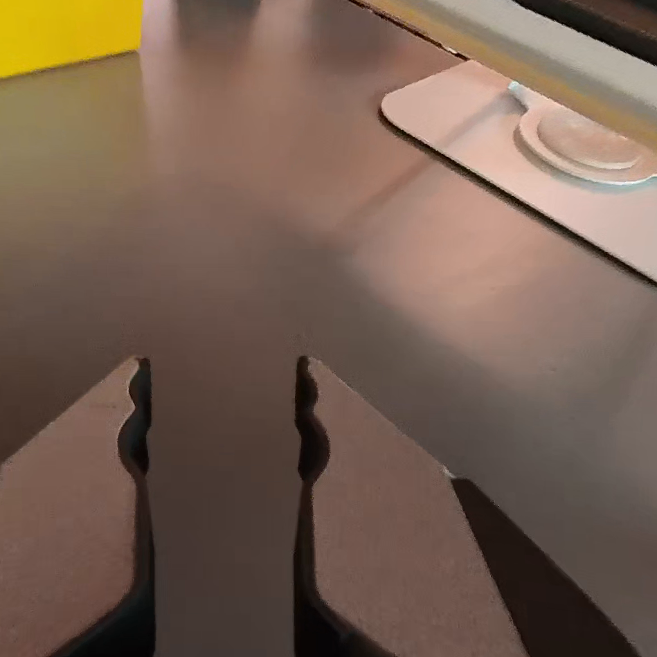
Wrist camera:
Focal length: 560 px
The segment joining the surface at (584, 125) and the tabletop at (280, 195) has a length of 21 centimeters.
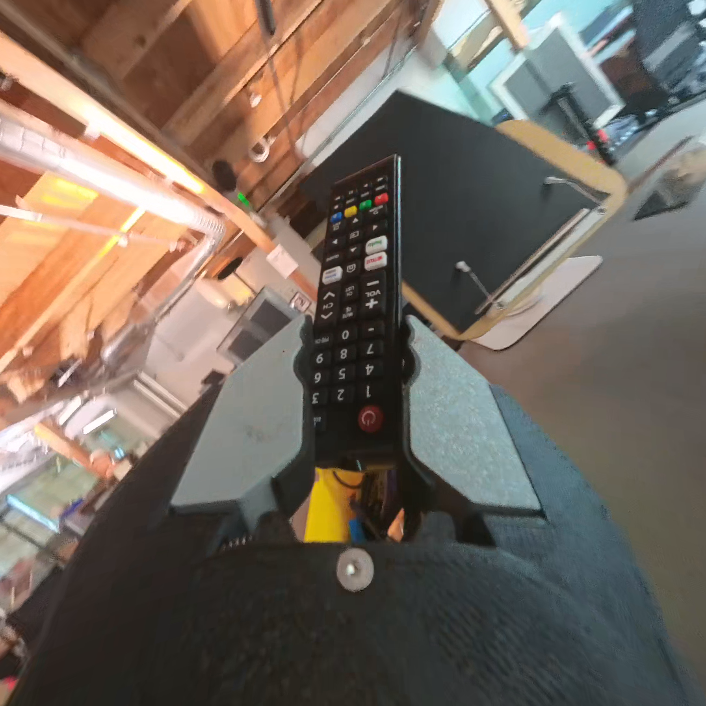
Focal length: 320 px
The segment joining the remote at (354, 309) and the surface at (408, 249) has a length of 42 centimeters.
